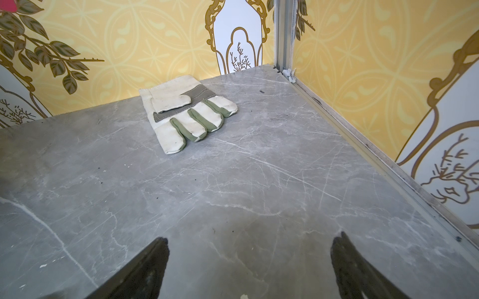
To bring the fingertips to the glove near x=186, y=113, the gripper must move 11.1 centimeters to the left, 0.4 centimeters up and 24.9 centimeters forward.
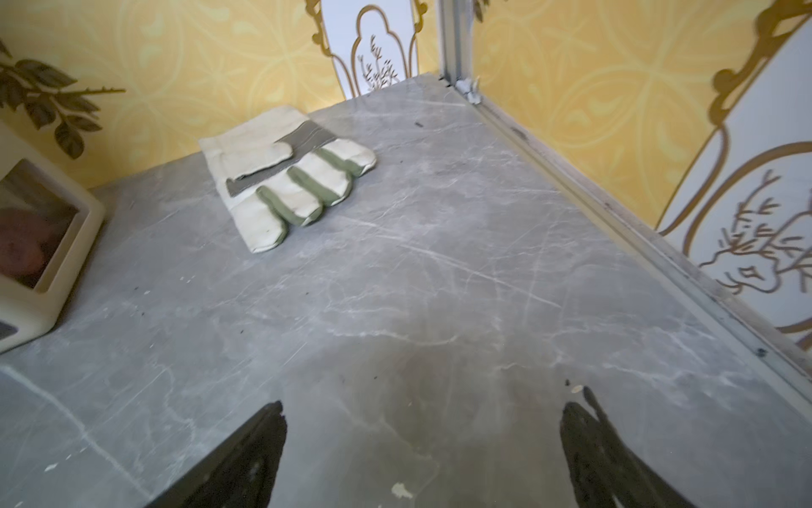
To bring the fingertips to the work glove near x=286, y=175, the gripper must move 13.5 centimeters to the left, 2.5 centimeters up and 23.6 centimeters forward.
